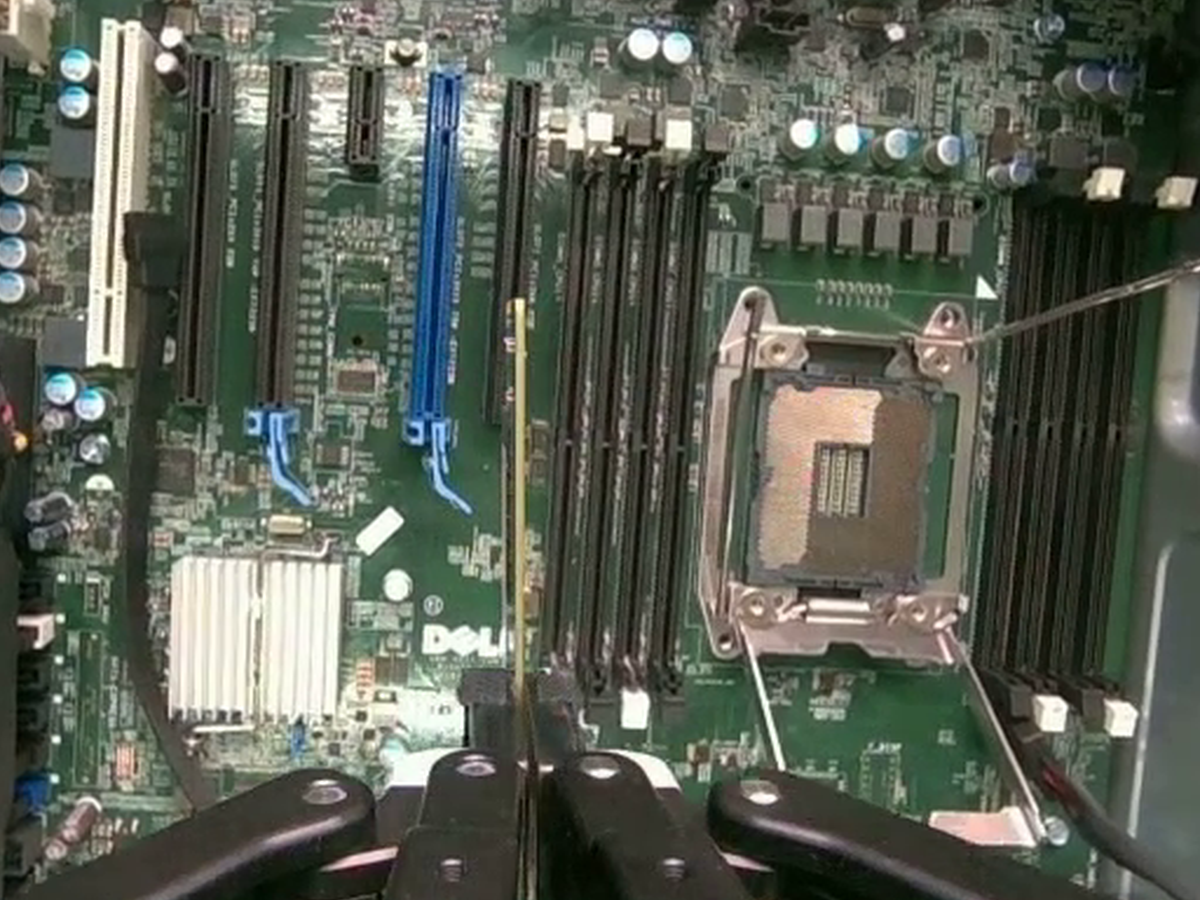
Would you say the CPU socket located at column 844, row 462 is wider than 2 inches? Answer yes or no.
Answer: Yes.
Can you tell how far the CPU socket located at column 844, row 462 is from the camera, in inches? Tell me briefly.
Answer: 10.1 inches from the camera.
